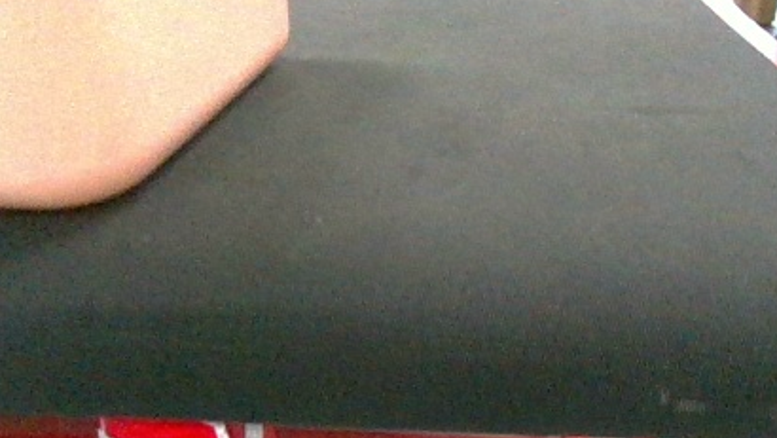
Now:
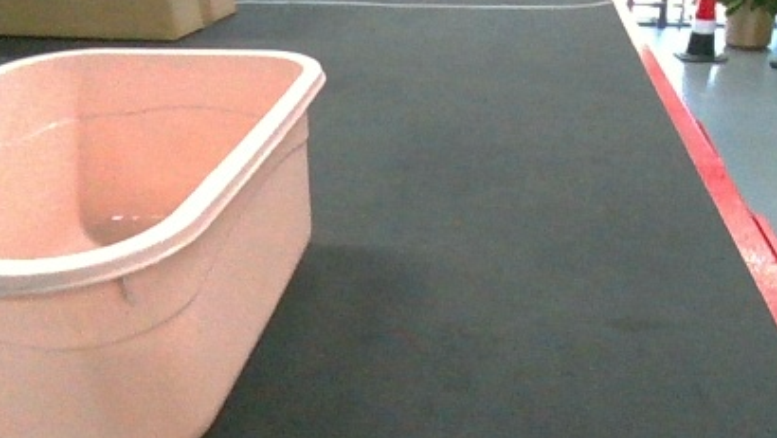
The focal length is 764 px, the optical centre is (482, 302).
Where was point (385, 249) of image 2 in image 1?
[372, 63]
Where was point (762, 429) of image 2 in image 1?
out of view
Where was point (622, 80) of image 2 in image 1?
out of view
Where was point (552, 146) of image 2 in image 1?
[559, 3]
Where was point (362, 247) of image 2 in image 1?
[346, 62]
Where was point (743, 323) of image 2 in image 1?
out of view
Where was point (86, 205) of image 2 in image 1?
hidden
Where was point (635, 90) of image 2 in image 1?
out of view
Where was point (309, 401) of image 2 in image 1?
[274, 162]
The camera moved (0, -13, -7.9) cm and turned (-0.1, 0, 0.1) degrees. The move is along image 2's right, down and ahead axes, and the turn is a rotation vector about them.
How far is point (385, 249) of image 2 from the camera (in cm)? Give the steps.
Same point in image 1: (372, 63)
Lens distortion: small
Corrected for the turn = (372, 63) rotated by (0.1, 0, -0.1) degrees = (372, 62)
Shift in y = 62 - 249 = -187 px
Pixels from centre = 62 - 302 = -240 px
Depth = (focal length * move down - pixels from centre * move ahead) / shift = (764 * (-13) - (-240) * (-7.9)) / (-187) = (-9932 - 1896) / (-187) = -11828 / (-187) = 63.3 cm
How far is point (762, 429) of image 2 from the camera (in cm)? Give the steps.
Same point in image 1: out of view, so can't triangulate
Estimated depth: about 43.8 cm
